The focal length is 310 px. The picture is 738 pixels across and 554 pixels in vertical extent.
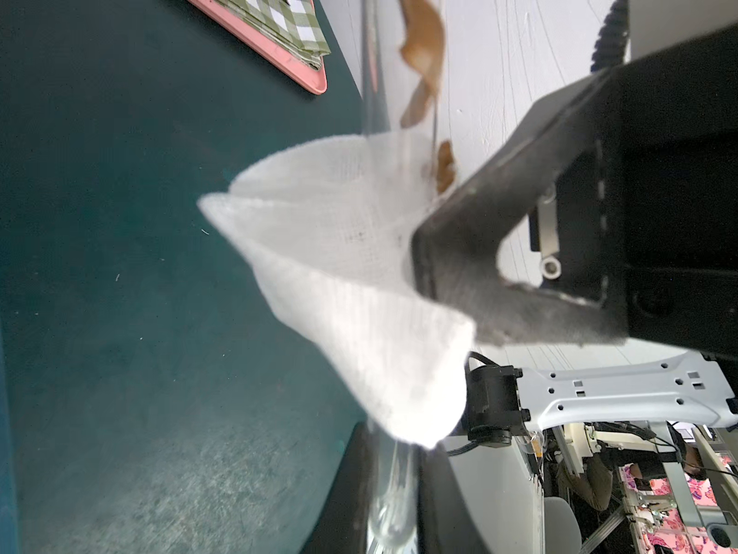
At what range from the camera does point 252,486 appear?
251mm

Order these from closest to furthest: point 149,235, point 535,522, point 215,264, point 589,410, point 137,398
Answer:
point 137,398 < point 149,235 < point 215,264 < point 589,410 < point 535,522

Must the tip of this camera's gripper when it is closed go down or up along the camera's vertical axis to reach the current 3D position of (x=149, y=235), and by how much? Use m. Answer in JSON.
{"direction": "up", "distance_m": 0.077}

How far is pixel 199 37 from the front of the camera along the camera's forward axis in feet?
1.083

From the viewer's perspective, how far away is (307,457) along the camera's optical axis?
293mm

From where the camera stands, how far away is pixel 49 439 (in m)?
0.178

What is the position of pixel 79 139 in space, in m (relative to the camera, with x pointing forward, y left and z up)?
(0.224, 0.198, 0.089)

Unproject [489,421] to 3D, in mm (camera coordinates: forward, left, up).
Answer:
(398, -158, -176)

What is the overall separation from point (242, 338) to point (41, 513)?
0.135 m

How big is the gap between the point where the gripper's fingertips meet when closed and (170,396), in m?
0.194

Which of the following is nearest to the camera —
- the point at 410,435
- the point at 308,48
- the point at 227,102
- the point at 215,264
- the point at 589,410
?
the point at 410,435

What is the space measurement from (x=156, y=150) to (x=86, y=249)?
0.096 m

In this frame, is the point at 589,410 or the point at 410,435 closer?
the point at 410,435

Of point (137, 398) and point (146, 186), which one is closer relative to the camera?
point (137, 398)

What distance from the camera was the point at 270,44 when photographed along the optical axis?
405mm

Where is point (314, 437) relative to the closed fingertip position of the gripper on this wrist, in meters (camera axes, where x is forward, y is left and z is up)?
(0.208, 0.058, -0.095)

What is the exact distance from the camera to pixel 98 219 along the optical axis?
0.220 meters

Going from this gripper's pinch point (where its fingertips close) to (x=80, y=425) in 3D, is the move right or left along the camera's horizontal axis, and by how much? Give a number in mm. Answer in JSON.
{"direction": "left", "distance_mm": 168}

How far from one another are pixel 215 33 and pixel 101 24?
11.9 cm

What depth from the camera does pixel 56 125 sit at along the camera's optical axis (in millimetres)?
217

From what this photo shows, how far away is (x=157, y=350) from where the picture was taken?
0.226m

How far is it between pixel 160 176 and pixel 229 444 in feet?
0.670

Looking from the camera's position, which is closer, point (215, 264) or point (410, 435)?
point (410, 435)

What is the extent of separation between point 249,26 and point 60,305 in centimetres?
35.8

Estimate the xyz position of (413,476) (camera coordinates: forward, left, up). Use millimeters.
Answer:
(74, -11, -44)

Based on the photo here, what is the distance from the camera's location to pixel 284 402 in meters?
0.291
